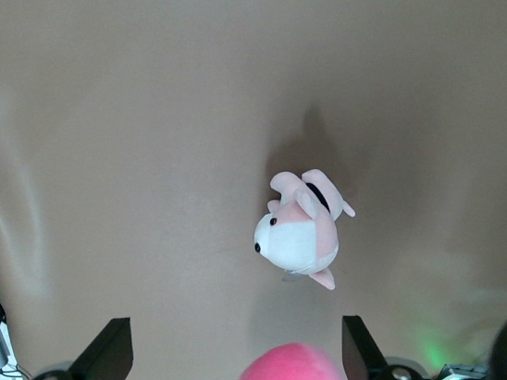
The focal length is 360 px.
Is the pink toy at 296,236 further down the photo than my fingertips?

no

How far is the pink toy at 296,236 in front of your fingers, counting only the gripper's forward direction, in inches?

11.8

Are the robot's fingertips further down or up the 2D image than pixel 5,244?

down

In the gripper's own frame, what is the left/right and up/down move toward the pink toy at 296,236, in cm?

right by 6.0, down by 3.3

